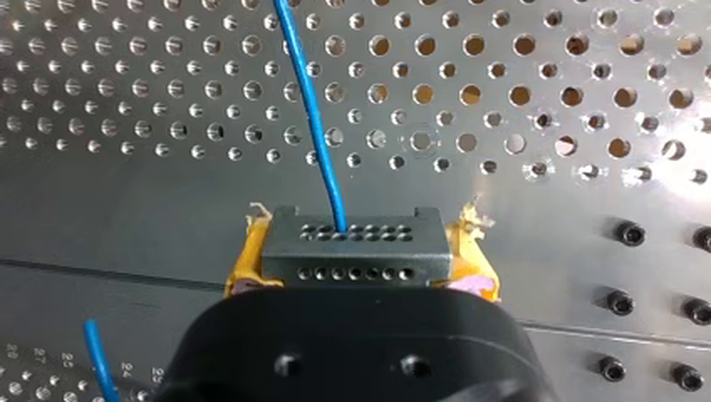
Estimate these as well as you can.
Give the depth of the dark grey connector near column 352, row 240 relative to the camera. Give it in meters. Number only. 0.118
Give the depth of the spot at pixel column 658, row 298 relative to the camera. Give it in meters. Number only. 0.213
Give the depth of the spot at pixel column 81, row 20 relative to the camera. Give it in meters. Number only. 0.251
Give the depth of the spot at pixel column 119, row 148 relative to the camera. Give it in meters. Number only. 0.260
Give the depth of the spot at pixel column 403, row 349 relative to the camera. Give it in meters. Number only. 0.076
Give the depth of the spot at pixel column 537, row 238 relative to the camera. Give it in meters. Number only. 0.220
